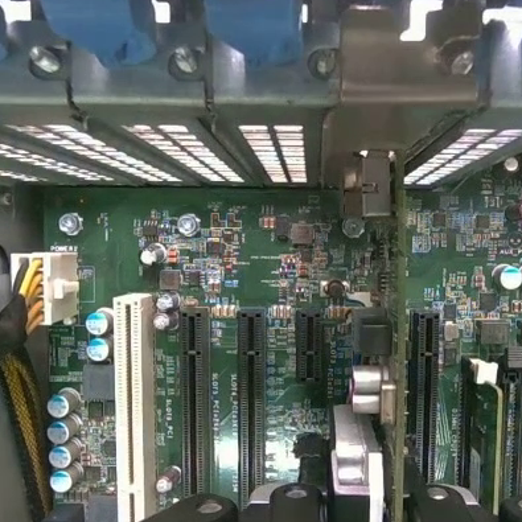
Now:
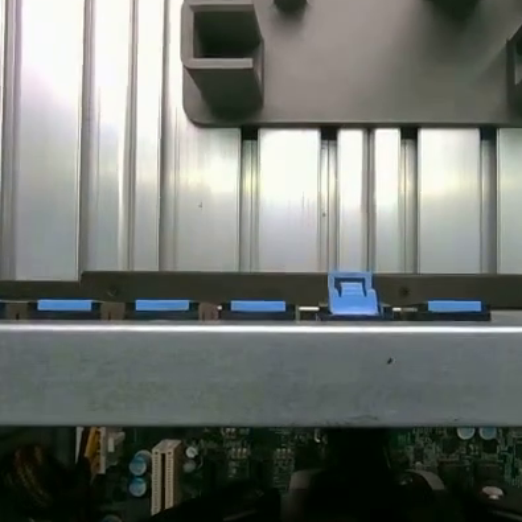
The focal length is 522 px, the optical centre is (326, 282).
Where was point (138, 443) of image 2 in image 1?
[97, 296]
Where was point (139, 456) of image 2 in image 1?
[99, 313]
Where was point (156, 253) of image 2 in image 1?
hidden
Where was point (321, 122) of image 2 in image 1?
out of view
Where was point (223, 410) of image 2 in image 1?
moved
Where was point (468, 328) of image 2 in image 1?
moved
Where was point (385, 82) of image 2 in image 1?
out of view
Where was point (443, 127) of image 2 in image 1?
out of view
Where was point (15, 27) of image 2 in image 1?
out of view
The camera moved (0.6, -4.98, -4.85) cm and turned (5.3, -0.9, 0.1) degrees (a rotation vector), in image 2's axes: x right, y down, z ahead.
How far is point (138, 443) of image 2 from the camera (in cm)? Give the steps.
Same point in image 1: (97, 296)
Lens distortion: small
Corrected for the turn = (97, 296) rotated by (-5.3, 0.9, -0.1) degrees = (105, 345)
Disparity in y = 345 − 443 = -98 px
Pixels from centre = 345 − 282 = 63 px
Depth = (focal length × move down − pixels from centre × move ahead) / disparity = (522 × (-4.98) − 63 × (-4.85)) / (-98) = (-2599.56 − (-305.55)) / (-98) = -2294.01 / (-98) = 23.4 cm
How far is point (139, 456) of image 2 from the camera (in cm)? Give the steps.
Same point in image 1: (99, 313)
Lens distortion: small
Corrected for the turn = (99, 313) rotated by (-5.3, 0.9, -0.1) degrees = (107, 362)
Disparity in y = 362 − 456 = -94 px
Pixels from centre = 362 − 282 = 80 px
Depth = (focal length × move down − pixels from centre × move ahead) / disparity = (522 × (-4.98) − 80 × (-4.85)) / (-94) = (-2599.56 − (-388)) / (-94) = -2211.56 / (-94) = 23.5 cm
